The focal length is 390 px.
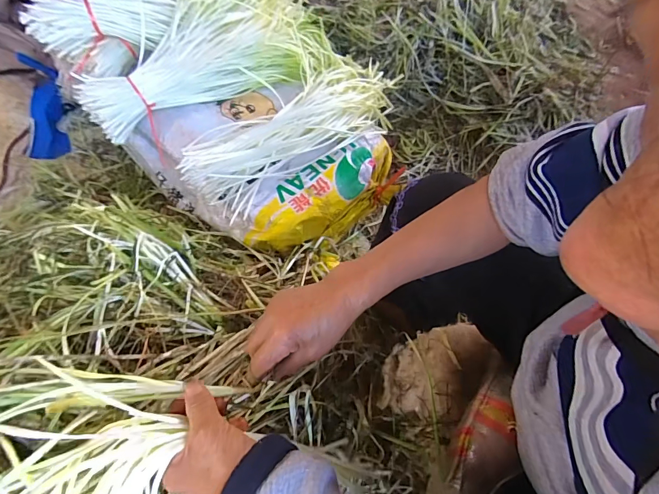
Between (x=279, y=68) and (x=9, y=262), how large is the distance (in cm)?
60.0

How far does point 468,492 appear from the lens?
468mm

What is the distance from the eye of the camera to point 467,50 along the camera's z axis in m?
1.022

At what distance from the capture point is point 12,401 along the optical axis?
42.0cm

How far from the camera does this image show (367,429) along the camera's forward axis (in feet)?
2.101

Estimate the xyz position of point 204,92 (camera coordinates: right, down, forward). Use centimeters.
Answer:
(-25.0, -31.0, 77.9)

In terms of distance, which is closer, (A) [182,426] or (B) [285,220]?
(A) [182,426]

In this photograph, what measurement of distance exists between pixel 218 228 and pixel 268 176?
151mm

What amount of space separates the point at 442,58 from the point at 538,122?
30.6cm

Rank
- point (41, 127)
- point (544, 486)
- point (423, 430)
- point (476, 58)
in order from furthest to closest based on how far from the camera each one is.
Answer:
1. point (476, 58)
2. point (41, 127)
3. point (423, 430)
4. point (544, 486)

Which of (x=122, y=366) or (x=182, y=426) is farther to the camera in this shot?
(x=122, y=366)

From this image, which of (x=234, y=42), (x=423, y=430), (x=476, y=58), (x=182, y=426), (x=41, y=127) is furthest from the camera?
(x=476, y=58)

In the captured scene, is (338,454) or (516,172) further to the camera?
(338,454)

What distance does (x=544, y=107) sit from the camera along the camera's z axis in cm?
101.7

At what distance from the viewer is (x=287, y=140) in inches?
28.35

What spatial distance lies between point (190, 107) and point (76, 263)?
16.06 inches

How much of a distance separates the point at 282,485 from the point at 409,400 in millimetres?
360

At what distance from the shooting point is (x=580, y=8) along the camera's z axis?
1.390 metres

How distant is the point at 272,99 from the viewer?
2.691 feet

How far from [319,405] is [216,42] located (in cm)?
69.6

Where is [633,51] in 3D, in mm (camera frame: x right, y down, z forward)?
(1039, -670, 1329)

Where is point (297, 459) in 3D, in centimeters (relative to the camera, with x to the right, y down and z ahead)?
(-2.4, 16.3, 29.7)

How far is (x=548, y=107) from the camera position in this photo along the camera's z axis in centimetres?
101.9
